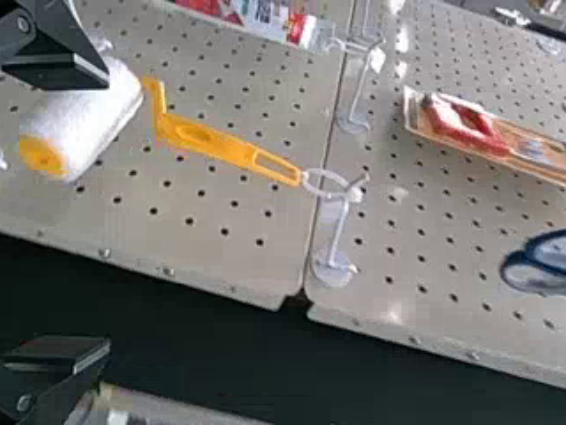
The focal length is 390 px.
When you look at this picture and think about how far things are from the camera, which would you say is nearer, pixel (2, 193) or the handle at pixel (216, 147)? handle at pixel (216, 147)
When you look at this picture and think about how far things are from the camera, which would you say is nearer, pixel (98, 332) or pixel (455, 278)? pixel (98, 332)
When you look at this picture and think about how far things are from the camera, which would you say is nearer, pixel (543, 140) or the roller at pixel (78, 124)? roller at pixel (78, 124)
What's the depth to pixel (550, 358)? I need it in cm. 30.7
